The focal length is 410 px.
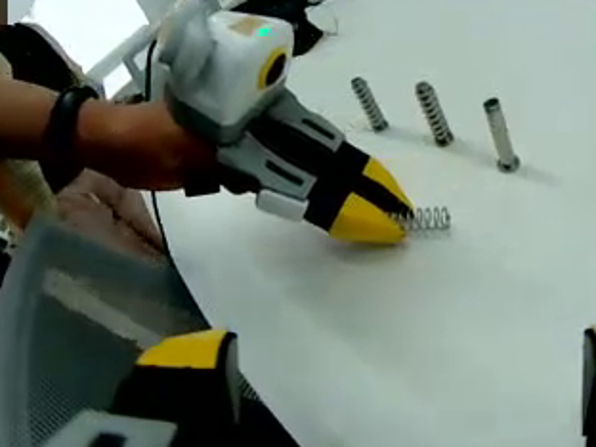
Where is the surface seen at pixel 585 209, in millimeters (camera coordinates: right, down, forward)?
(172, -2, 199)

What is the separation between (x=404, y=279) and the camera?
0.25 metres

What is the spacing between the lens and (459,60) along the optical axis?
38.6cm

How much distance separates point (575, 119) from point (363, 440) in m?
0.27

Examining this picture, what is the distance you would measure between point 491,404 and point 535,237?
0.344 feet

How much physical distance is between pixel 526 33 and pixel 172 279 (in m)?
0.47

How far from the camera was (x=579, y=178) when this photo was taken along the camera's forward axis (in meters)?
0.21

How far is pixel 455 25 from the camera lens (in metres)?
0.45

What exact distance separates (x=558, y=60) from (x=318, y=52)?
0.41 metres

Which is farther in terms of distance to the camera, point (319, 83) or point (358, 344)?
point (319, 83)

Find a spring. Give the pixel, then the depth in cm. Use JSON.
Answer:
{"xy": [428, 220], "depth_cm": 26.2}

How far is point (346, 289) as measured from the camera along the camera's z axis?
10.71 inches

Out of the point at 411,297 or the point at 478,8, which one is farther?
the point at 478,8

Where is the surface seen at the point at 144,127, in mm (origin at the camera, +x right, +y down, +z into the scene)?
(-108, -59, 258)

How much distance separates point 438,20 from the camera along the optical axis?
0.48m

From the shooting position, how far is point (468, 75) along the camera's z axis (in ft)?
1.17

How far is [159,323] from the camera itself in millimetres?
379

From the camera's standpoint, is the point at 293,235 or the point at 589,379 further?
the point at 293,235
